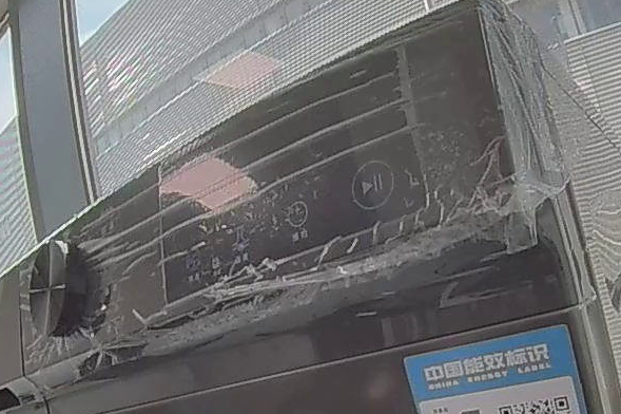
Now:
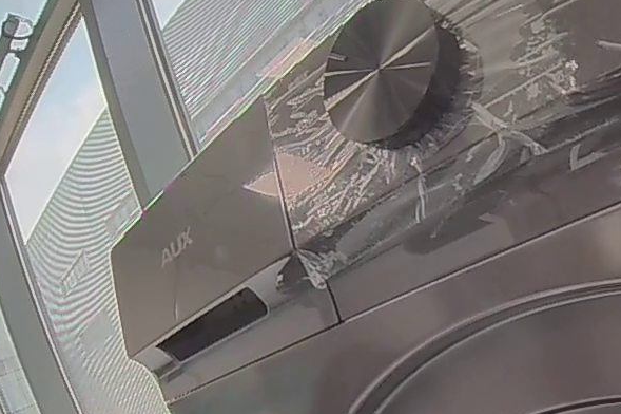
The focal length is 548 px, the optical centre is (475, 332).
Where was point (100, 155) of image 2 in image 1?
[8, 156]
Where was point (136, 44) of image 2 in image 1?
[53, 61]
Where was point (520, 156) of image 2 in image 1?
[110, 362]
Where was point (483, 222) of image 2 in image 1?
[101, 392]
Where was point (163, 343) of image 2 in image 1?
out of view
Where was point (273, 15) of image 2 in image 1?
[171, 61]
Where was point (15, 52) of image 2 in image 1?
out of view
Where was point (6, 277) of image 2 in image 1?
out of view
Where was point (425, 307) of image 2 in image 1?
out of view
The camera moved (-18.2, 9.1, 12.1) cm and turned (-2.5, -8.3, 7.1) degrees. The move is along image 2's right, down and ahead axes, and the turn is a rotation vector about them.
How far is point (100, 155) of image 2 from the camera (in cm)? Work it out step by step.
Same point in image 1: (8, 156)
Lens distortion: too large to triangulate
Estimated depth ≈ 150.1 cm
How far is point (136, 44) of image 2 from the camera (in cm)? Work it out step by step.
Same point in image 1: (53, 61)
Lens distortion: too large to triangulate
Estimated depth ≈ 117.5 cm
